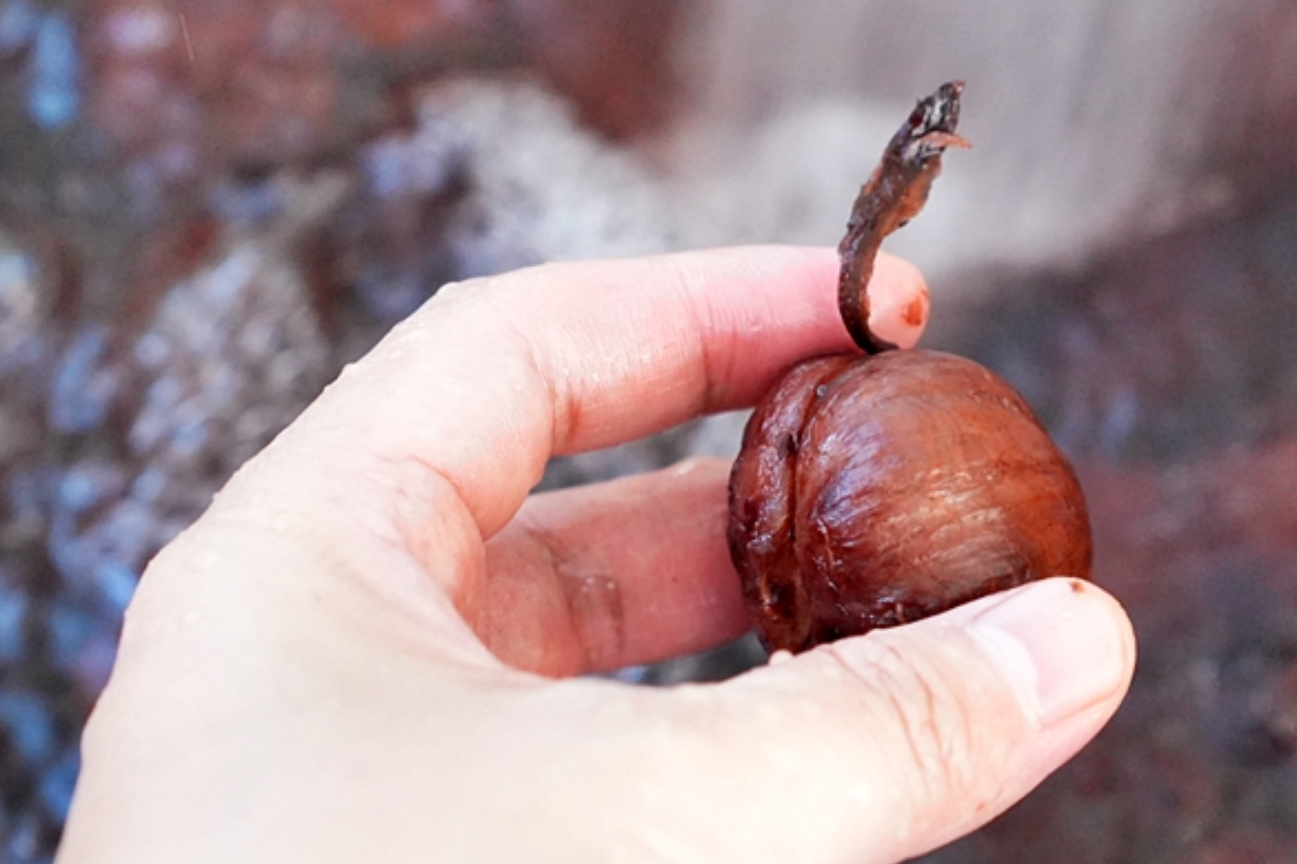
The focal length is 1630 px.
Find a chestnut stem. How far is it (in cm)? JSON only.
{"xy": [893, 201], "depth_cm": 15.7}
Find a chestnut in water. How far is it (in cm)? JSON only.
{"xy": [896, 460], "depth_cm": 15.4}
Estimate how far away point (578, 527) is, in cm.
20.7
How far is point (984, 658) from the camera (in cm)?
14.1
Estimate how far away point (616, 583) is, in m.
0.205
